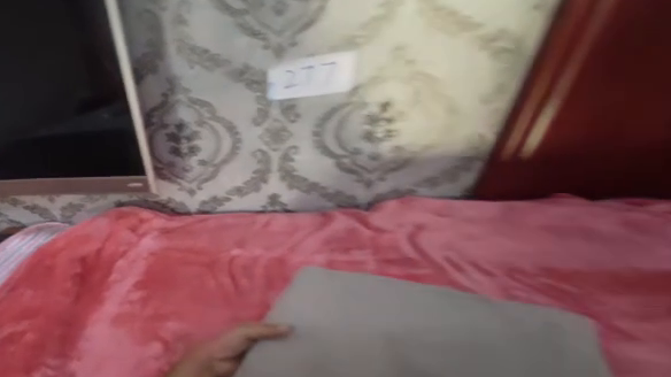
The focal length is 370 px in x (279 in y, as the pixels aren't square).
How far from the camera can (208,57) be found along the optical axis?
25.80 inches

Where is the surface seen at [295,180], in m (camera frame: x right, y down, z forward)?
(-0.078, -0.021, 0.817)

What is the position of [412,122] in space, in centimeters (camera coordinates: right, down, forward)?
(11.0, -14.1, 80.3)

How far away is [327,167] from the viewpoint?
818 millimetres

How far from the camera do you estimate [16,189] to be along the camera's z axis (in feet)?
2.012

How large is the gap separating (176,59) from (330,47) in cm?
24.4

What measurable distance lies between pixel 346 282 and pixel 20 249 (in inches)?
26.31

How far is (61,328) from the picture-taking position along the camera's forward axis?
387 mm

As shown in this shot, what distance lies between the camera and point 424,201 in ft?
2.911

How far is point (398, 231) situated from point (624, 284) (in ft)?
0.863

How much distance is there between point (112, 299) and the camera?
1.522 feet

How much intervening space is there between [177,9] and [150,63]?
0.345ft

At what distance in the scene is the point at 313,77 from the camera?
0.714 meters

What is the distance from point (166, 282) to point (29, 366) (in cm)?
25.1

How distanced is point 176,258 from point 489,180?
60.9 cm

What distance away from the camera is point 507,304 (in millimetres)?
536

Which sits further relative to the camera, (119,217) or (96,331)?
(119,217)

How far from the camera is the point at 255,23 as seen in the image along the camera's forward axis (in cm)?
64.4

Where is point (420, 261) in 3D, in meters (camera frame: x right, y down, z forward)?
(0.119, 0.151, 0.671)
